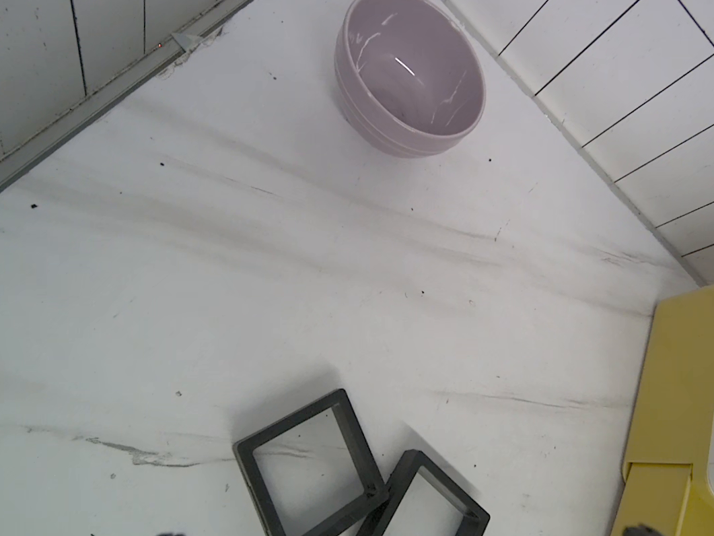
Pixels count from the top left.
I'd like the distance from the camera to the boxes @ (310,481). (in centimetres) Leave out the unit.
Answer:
27.0
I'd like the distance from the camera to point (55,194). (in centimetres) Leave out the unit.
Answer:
26.4
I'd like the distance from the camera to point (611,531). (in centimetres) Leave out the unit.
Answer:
35.1
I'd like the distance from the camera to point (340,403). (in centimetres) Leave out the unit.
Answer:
27.8
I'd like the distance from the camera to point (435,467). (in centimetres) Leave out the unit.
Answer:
29.0
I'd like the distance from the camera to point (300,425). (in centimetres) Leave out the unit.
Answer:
27.7
